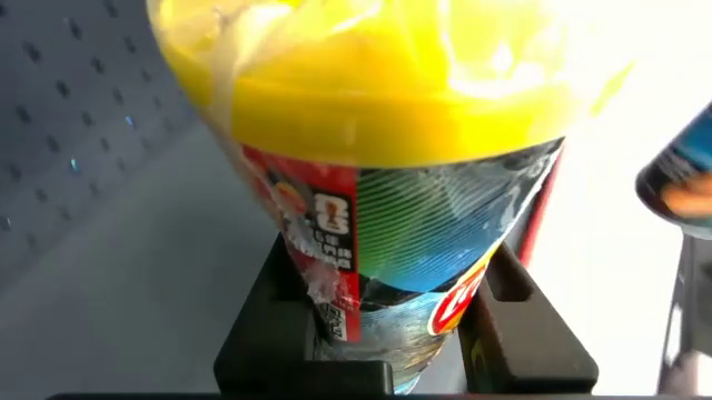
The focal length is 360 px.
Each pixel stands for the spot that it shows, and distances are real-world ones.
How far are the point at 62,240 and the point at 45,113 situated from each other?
0.298 feet

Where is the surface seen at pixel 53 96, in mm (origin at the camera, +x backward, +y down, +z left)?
(-216, -67, 182)

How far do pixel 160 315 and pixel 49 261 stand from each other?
90 millimetres

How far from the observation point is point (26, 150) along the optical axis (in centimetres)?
21.5

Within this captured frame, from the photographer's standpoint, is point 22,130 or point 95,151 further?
point 95,151

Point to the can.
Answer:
(412, 200)

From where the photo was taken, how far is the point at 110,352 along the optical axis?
221 mm

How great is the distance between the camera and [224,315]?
0.236 m

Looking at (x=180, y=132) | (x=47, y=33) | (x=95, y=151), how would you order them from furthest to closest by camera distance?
(x=180, y=132) → (x=95, y=151) → (x=47, y=33)

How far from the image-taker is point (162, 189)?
280 mm

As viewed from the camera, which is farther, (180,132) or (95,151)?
(180,132)

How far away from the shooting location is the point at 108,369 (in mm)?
216

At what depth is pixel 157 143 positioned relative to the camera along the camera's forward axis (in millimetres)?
295

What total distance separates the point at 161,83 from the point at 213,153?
2.54 inches

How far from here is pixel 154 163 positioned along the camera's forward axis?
0.956 ft

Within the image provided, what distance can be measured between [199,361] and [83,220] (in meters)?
0.139

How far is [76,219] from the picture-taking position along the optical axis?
0.257 metres

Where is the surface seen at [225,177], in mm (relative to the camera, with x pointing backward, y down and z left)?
(-289, -24, 105)
